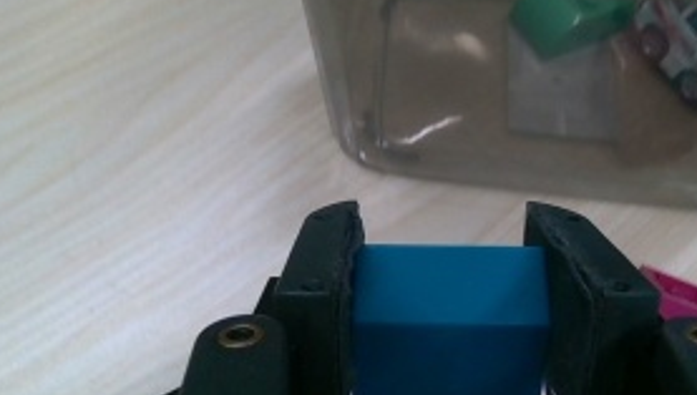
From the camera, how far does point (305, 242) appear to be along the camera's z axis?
9.3 centimetres

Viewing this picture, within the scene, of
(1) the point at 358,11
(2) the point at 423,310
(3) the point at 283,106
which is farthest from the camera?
(3) the point at 283,106

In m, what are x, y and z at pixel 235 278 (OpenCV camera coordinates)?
(-0.043, 0.031, 0.215)

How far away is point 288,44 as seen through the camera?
27.0cm

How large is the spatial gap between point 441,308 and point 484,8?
0.09 metres

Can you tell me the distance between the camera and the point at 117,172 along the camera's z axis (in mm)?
239

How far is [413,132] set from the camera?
0.20 metres

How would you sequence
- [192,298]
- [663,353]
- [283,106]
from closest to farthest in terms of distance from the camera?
[663,353]
[192,298]
[283,106]

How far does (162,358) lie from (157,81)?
0.419 feet

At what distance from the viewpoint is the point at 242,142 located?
0.24 meters

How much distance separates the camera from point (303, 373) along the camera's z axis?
0.08 meters

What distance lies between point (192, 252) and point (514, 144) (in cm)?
13.2

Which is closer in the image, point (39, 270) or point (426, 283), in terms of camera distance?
point (426, 283)

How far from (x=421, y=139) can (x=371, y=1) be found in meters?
0.07

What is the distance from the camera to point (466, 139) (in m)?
0.20

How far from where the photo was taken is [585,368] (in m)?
0.07

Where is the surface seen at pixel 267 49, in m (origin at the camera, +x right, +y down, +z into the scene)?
(-0.038, -0.071, 0.269)

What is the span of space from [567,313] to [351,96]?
0.12 meters

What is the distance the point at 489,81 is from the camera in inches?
6.70

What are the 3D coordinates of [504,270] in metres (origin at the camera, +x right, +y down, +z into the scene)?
(0.027, 0.013, 0.093)

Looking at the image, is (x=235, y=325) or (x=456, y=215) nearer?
(x=235, y=325)

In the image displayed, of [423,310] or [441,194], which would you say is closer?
[423,310]
